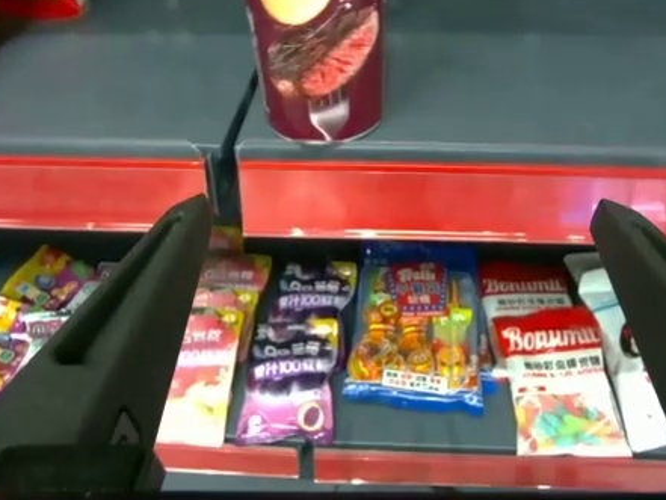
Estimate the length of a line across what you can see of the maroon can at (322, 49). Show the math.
Real span ≈ 6.0 cm
Edges: (255, 49), (382, 49)
Apparent span = 382 − 255 = 127 px
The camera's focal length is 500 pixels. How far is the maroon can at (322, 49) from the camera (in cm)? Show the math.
Distance = focal length × real span / apparent span = 500 × 6.0 / 127 = 23.6 cm
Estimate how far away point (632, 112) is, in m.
0.27
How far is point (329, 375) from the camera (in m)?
0.59
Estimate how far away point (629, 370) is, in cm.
56.9
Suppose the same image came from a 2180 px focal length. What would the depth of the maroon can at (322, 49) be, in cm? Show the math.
Distance = focal length × real span / apparent span = 2180 × 6.0 / 127 = 103.0 cm
